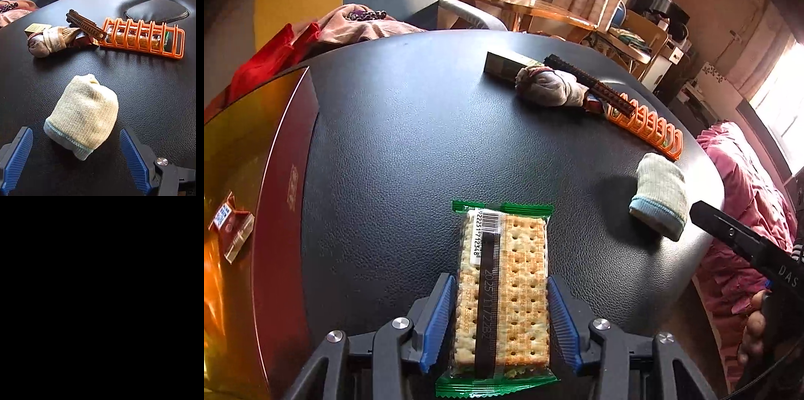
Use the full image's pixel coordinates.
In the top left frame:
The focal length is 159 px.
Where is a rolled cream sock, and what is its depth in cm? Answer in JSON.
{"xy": [82, 115], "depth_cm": 13.8}
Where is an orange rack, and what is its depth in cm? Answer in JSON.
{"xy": [143, 39], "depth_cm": 20.7}
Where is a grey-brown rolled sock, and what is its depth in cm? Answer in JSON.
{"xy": [50, 40], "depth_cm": 25.8}
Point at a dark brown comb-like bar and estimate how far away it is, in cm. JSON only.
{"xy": [85, 26], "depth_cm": 24.7}
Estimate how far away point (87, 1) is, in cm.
41.0
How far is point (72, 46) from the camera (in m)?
0.27
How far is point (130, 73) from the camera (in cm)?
20.5
